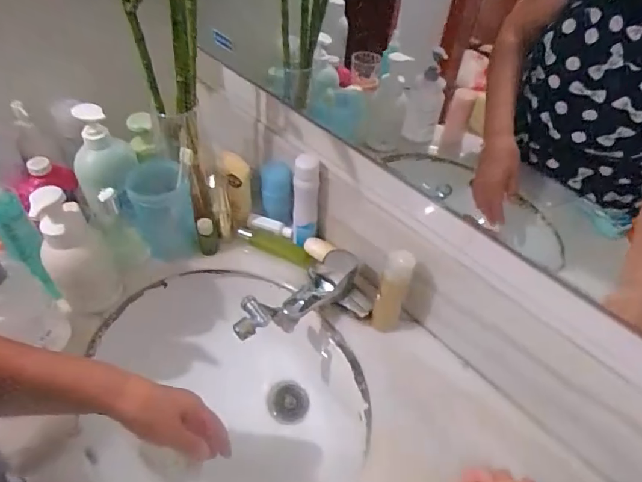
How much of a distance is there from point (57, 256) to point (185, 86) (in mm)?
280

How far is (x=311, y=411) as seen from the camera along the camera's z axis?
0.71 meters

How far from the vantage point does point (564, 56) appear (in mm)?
768

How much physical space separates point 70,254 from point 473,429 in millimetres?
544

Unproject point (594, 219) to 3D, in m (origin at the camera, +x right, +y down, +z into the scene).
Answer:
(0.526, -0.041, 0.848)

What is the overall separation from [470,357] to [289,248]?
309 millimetres

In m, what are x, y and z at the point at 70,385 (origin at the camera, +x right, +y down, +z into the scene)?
(-0.231, 0.133, 0.408)

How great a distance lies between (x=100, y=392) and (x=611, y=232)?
87.4cm

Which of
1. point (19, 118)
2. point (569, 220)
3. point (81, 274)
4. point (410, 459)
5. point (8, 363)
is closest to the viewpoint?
point (8, 363)

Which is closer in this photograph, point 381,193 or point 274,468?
point 381,193

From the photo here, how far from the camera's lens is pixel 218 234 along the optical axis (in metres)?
0.70

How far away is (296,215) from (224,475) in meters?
0.39

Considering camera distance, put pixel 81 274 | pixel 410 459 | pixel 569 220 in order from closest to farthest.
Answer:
1. pixel 410 459
2. pixel 81 274
3. pixel 569 220

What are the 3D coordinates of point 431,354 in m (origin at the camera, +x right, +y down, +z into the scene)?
(0.148, 0.151, 0.592)

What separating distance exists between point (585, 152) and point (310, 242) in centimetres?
54.2

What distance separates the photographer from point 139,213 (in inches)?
26.09

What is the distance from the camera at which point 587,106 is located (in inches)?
30.67

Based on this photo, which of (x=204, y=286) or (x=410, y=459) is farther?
(x=204, y=286)

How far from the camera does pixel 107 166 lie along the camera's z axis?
26.02 inches

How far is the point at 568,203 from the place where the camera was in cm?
86.7

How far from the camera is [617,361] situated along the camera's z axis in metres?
0.45

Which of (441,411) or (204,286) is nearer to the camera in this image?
(441,411)

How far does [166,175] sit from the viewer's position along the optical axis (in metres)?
0.65
